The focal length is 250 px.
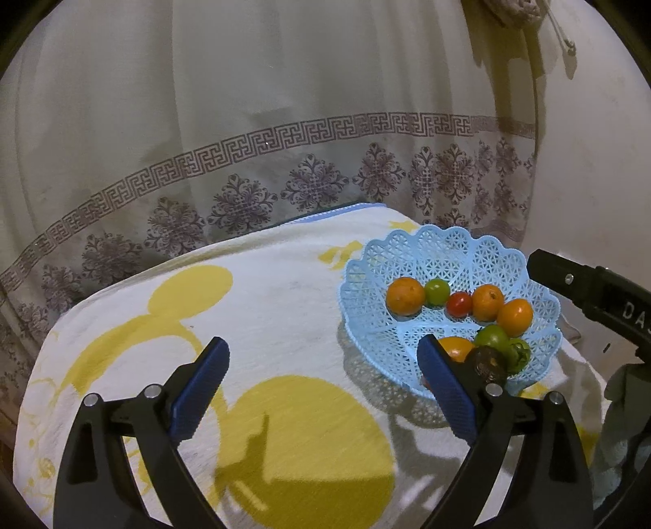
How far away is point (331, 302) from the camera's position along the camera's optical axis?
27.9 cm

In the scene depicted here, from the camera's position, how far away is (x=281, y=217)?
0.526m

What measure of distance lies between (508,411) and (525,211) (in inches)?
37.26

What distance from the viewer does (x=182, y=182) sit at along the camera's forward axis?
402 mm

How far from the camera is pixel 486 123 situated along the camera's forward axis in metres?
0.551

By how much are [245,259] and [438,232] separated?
28.7cm

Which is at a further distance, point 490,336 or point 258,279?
point 258,279

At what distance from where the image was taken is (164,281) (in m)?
0.373

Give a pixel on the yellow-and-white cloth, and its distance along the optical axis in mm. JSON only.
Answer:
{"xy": [244, 294], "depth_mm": 320}

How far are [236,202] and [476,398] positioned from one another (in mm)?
484

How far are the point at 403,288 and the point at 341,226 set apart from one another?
0.191 metres

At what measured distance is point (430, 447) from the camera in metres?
0.137

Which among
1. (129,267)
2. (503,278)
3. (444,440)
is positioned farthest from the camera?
(129,267)

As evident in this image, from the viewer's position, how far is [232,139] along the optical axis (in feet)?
1.285

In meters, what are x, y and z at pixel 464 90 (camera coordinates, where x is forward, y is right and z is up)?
(0.374, 0.305, 0.384)

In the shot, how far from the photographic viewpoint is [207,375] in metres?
0.090

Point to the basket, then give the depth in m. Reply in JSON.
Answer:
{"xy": [446, 248], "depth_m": 0.274}

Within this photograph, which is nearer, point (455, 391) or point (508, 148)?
point (455, 391)

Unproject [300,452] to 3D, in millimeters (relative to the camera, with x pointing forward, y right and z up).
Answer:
(155, -17, -143)
